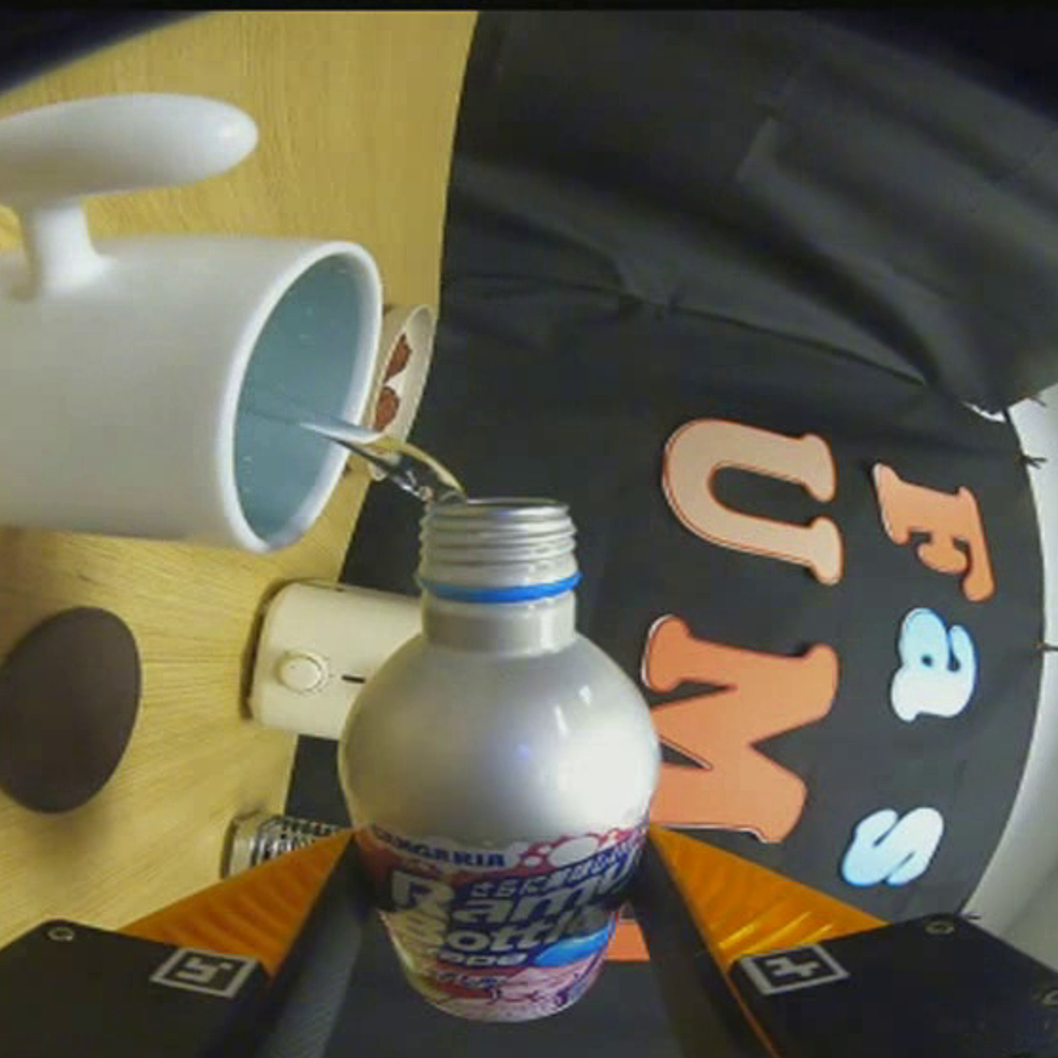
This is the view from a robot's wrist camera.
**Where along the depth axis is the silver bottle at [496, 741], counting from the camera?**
10.1 centimetres

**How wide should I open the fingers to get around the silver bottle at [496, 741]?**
6.0 centimetres

